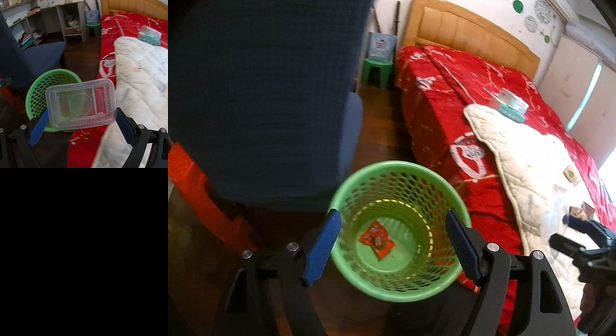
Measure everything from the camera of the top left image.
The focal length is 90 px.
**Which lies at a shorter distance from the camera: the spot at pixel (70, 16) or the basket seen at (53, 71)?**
basket seen at (53, 71)

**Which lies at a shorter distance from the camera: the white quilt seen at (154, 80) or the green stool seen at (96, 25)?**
white quilt

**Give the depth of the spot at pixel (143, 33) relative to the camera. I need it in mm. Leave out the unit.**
406

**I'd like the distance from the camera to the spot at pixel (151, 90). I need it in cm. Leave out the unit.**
18.9

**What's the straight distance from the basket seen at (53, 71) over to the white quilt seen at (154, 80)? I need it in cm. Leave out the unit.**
40.1

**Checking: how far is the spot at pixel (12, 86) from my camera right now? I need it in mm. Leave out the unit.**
455

